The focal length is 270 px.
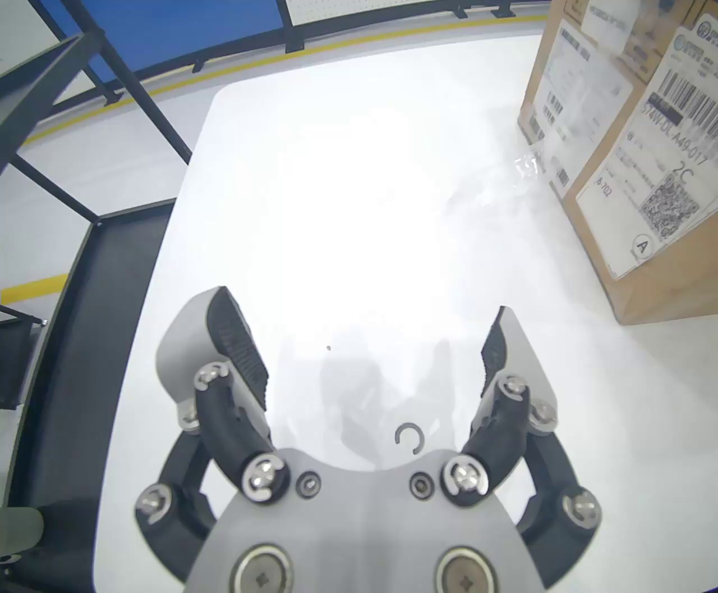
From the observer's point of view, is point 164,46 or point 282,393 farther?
point 164,46

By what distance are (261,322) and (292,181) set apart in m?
0.156

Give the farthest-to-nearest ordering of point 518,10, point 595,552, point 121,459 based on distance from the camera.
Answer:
1. point 518,10
2. point 121,459
3. point 595,552

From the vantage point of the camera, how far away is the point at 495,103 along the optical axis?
0.287 m

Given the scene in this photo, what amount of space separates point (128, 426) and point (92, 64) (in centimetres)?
277.1

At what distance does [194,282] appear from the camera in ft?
0.791

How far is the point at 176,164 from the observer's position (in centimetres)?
136.0

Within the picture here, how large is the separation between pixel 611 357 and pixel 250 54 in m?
2.621

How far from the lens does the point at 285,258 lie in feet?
0.785

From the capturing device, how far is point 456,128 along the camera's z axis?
0.278 metres

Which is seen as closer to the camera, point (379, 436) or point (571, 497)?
point (571, 497)

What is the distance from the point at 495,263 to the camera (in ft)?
0.681

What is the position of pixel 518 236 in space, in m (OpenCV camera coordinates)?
(0.122, -0.048, 0.214)

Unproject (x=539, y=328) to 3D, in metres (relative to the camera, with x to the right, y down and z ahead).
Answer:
(0.119, 0.023, 0.183)

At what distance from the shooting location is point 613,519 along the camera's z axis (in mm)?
133

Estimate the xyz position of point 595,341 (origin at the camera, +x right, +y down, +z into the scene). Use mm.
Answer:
(153, 30, 174)

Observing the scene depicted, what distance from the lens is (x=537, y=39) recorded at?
339 mm

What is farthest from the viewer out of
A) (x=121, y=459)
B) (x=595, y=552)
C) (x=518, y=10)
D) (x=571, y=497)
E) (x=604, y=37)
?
(x=518, y=10)

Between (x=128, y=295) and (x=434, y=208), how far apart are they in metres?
0.639

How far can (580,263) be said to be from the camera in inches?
7.75

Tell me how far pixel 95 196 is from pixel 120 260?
4.171 feet

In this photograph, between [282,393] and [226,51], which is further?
[226,51]

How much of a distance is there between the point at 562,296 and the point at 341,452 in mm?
187
